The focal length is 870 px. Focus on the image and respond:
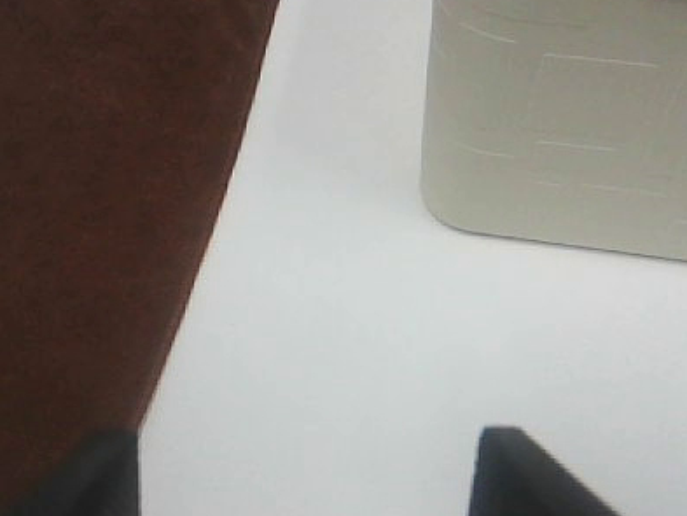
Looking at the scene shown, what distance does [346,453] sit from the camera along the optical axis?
0.40 meters

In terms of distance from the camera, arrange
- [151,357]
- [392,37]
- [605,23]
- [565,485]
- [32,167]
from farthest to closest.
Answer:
[392,37]
[32,167]
[151,357]
[605,23]
[565,485]

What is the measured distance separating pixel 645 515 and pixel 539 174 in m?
0.17

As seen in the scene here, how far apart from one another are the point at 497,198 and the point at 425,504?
0.16m

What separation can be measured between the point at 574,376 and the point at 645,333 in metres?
0.05

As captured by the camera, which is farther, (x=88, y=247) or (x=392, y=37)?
(x=392, y=37)

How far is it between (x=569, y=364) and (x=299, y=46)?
284 millimetres

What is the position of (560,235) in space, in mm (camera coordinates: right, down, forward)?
(116, -12, 474)

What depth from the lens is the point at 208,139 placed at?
528 mm

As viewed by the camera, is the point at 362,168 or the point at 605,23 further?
the point at 362,168

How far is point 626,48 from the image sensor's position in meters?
0.37

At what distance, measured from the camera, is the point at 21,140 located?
51.8cm

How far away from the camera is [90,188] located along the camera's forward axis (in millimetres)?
497

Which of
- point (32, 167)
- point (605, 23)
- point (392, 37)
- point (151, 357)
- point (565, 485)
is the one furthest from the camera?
point (392, 37)

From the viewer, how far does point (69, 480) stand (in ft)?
0.32

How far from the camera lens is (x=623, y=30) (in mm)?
361

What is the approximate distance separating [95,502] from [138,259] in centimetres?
38.1

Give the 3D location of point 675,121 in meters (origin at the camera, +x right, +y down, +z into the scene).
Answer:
(0.146, -0.060, 0.396)

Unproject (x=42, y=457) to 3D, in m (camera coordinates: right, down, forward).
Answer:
(-0.136, 0.090, 0.390)

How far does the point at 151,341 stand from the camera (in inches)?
17.03

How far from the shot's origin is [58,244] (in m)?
0.47

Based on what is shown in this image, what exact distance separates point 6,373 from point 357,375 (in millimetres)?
170
